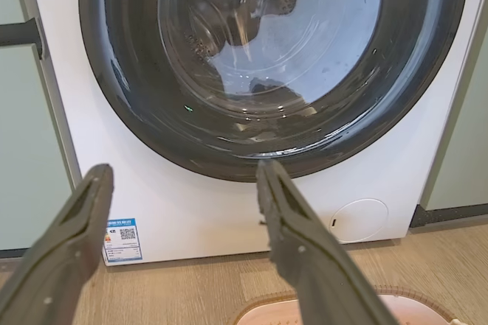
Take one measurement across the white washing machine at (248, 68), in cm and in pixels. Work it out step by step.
Real span ≈ 61.1 cm
Endpoints: (44, 68), (461, 68)
Apparent span = 461 - 44 = 417 px
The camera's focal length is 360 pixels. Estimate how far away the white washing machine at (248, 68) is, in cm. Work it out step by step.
Distance = focal length × real span / apparent span = 360 × 61.1 / 417 = 52.7 cm
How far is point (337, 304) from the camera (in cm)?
6.3
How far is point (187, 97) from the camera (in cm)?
52.8
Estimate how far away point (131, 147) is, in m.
0.56
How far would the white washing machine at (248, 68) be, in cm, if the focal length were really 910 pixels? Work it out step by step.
Distance = focal length × real span / apparent span = 910 × 61.1 / 417 = 133.3 cm
